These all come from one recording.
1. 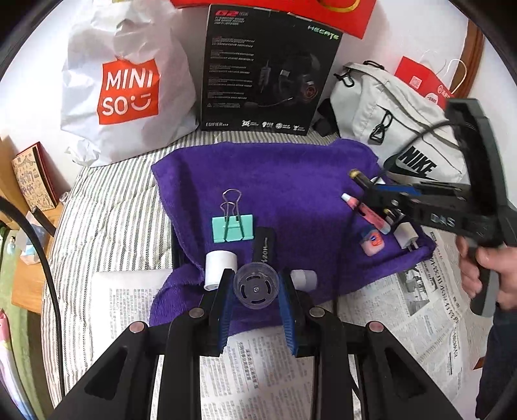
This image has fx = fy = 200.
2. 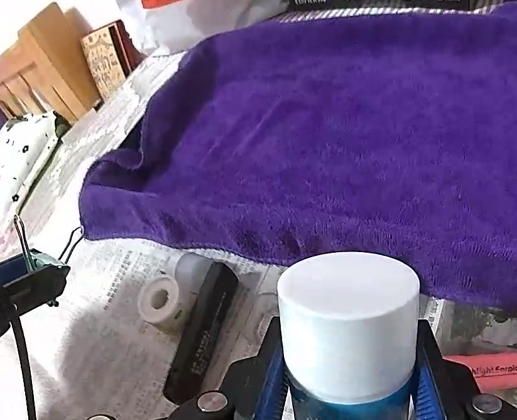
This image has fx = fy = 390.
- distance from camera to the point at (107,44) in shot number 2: 767 mm
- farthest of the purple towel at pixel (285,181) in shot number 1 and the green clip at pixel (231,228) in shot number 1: the purple towel
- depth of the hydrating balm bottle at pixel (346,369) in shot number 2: 76 mm
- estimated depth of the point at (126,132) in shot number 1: 208 mm
